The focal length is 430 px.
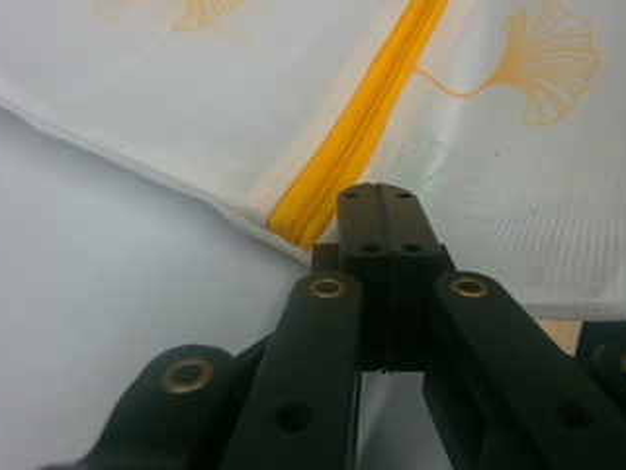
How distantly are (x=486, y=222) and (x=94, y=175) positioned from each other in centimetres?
10.9

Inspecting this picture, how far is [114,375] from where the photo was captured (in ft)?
0.322

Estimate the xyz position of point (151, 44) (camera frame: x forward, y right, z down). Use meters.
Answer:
(0.146, -0.054, -0.064)

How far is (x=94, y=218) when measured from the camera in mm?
119

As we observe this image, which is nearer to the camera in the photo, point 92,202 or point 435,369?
point 435,369

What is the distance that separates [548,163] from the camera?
0.353 ft

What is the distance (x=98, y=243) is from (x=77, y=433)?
0.046m

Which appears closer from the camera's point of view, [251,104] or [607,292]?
[607,292]

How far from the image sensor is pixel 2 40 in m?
0.143

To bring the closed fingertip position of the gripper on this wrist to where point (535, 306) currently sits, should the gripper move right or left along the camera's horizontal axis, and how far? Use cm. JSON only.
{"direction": "right", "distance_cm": 3.6}

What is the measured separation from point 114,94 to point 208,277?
68mm

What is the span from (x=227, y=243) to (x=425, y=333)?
0.058 meters

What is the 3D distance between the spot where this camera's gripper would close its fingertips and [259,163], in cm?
3.5

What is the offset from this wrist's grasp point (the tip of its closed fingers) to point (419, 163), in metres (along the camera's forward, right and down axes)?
(0.016, 0.018, -0.017)

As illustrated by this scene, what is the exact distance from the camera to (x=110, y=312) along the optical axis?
106mm

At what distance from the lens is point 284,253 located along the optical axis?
112 mm

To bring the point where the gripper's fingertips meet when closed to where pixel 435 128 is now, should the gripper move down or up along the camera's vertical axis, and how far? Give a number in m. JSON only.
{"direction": "up", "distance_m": 0.028}

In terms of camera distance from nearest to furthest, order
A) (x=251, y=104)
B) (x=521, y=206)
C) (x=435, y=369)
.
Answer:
(x=435, y=369) → (x=521, y=206) → (x=251, y=104)

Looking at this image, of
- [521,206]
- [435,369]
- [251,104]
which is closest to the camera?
[435,369]

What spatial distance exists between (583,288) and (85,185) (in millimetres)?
132

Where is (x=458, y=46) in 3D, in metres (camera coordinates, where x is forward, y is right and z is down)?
(0.145, 0.051, -0.066)

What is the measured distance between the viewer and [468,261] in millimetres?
98

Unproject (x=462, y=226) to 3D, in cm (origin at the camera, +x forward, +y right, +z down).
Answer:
(10.3, 3.7, -0.2)

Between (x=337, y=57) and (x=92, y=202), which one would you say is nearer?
(x=92, y=202)

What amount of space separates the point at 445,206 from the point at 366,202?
2.4 cm

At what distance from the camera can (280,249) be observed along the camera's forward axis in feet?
0.364

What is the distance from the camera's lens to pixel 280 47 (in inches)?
5.75
